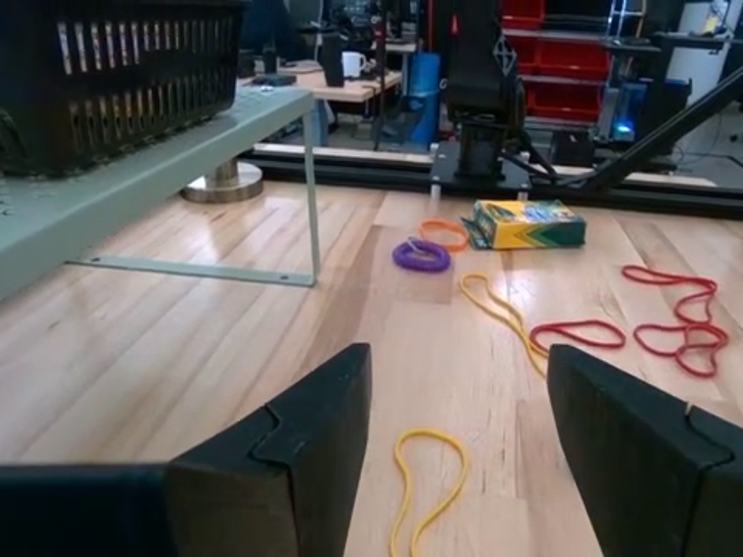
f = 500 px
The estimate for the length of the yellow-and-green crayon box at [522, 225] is 11.1 centimetres.
